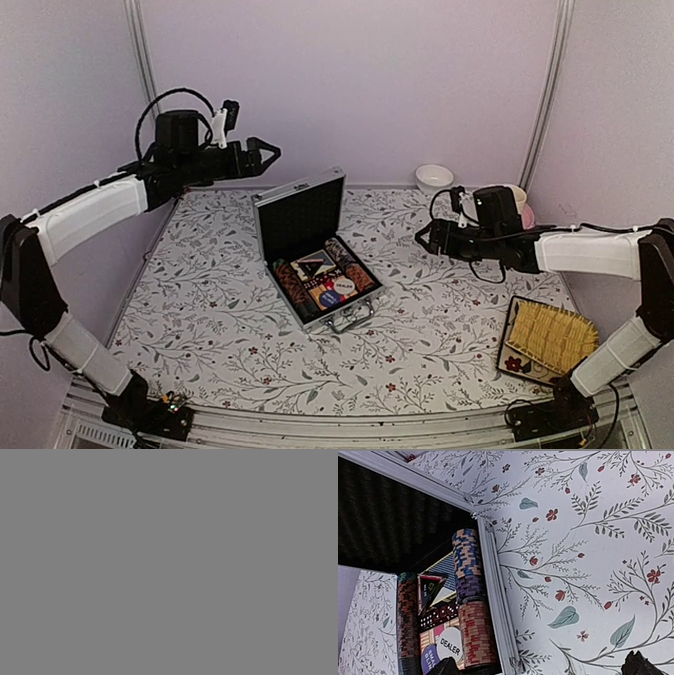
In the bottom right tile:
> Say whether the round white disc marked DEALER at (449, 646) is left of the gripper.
yes
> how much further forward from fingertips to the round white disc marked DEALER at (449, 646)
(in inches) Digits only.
4.9
